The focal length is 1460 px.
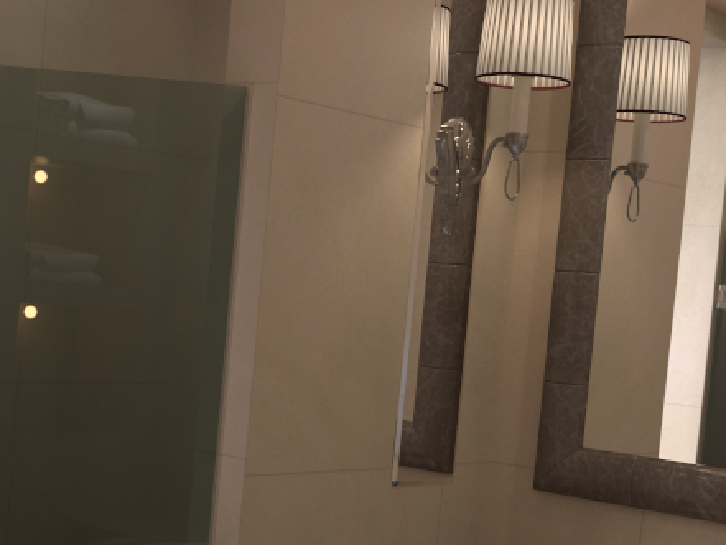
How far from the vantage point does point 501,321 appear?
3042mm

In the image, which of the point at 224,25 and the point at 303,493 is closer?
the point at 303,493

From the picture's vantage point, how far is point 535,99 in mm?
3059

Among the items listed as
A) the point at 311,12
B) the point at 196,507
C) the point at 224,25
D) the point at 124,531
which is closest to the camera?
the point at 311,12

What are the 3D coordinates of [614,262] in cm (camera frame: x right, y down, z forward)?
(48, -2, 290)

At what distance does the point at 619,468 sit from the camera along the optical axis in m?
2.84

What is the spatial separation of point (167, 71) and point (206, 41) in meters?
0.14

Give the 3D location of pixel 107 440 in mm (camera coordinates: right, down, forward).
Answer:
(-990, 651, 5591)

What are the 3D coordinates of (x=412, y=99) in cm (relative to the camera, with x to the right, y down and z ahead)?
(9, -32, 275)

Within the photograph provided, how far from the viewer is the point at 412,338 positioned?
279 cm

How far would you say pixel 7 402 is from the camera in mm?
5563

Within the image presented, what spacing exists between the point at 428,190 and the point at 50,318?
319 cm

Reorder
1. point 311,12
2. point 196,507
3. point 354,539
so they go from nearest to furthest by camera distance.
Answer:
point 311,12 → point 354,539 → point 196,507

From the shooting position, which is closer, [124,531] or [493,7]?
[493,7]

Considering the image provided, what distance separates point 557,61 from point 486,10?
0.56 ft

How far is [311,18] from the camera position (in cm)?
252

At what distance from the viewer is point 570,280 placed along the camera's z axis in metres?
2.93

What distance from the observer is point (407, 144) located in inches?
108

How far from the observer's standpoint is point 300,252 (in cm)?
253

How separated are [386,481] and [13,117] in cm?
355

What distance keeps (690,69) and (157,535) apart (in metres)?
3.32

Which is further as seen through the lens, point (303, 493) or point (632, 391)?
point (632, 391)

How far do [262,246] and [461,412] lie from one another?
696 mm
